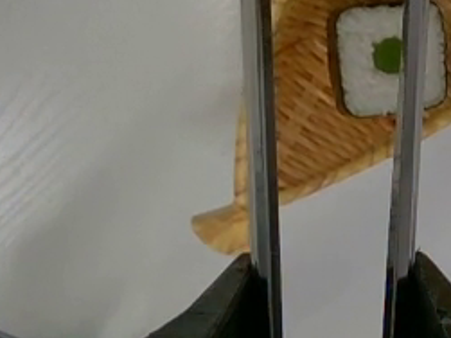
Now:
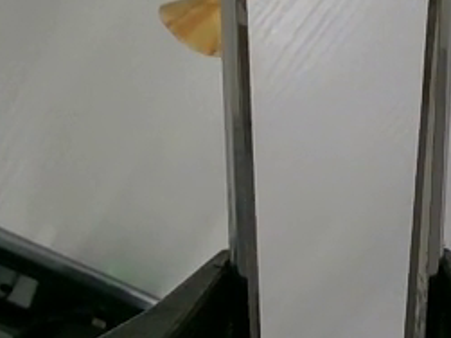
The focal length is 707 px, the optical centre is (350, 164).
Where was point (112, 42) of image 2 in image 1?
[118, 192]
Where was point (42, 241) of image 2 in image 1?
[15, 333]
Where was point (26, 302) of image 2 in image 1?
out of view
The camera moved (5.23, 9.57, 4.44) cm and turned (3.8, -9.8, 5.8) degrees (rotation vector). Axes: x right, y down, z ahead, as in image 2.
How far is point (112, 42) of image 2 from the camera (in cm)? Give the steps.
In image 1: (118, 192)
Lens distortion: small
Corrected for the turn = (118, 192) rotated by (-3.8, 9.8, -5.8) degrees = (251, 254)
Disparity in y = 254 - 42 = 212 px
Pixels from centre = 254 - 164 = 90 px
Depth = (focal length · move down - pixels from centre · move ahead) / disparity = (707 · 9.57 - 90 · 4.44) / 212 = (6765.99 - 399.6) / 212 = 6366.39 / 212 = 30.0 cm
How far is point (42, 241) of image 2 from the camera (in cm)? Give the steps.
In image 1: (15, 333)
Lens distortion: small
Corrected for the turn = (15, 333) rotated by (-3.8, 9.8, -5.8) degrees = (168, 397)
Disparity in y = 397 - 241 = 156 px
Pixels from centre = 397 - 164 = 233 px
Depth = (focal length · move down - pixels from centre · move ahead) / disparity = (707 · 9.57 - 233 · 4.44) / 156 = (6765.99 - 1034.52) / 156 = 5731.47 / 156 = 36.7 cm
